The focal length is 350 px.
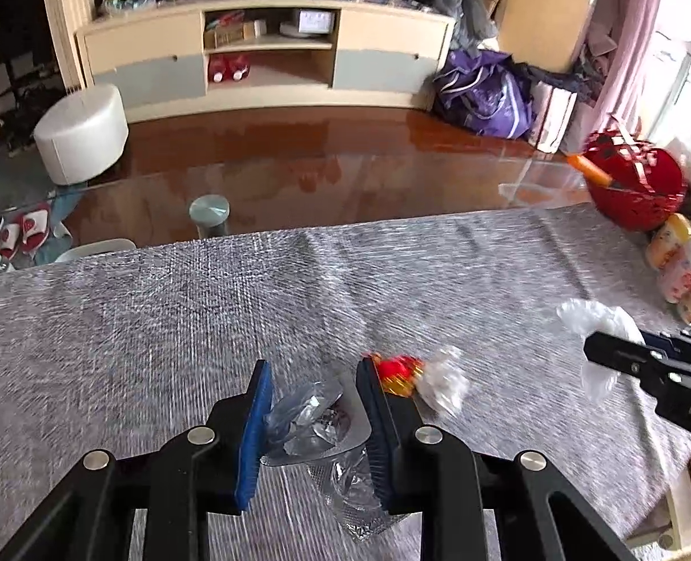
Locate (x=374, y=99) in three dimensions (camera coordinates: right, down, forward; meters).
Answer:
(0.138, -0.778, 1.370)

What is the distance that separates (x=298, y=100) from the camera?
1301 millimetres

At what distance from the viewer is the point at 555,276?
36.3 cm

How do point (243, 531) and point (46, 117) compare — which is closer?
point (243, 531)

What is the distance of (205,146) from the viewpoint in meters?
1.11

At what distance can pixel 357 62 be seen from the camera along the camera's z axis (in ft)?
4.00

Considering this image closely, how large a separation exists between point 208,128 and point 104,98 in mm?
429

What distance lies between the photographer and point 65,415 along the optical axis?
0.638 ft

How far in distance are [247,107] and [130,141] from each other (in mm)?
491

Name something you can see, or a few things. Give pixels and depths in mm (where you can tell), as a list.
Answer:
- long beige cabinet (263, 55): 1319 mm
- crinkled white wrapper (443, 385): 227 mm
- red basket (635, 182)
- white plastic wad (592, 322): 170 mm
- glass table (372, 177)
- crumpled clear blister pack (308, 418)

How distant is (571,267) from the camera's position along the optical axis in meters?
0.37

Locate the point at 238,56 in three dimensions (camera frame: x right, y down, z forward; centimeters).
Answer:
(-42.7, -94.7, 121.2)

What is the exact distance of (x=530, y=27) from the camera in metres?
1.24

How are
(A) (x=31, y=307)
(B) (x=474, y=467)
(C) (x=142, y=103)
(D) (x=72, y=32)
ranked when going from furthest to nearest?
(C) (x=142, y=103)
(D) (x=72, y=32)
(A) (x=31, y=307)
(B) (x=474, y=467)

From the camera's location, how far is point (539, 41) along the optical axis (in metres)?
1.27

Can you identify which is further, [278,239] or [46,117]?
[46,117]

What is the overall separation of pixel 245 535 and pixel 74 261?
0.30 metres

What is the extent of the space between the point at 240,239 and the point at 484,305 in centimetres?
24.2
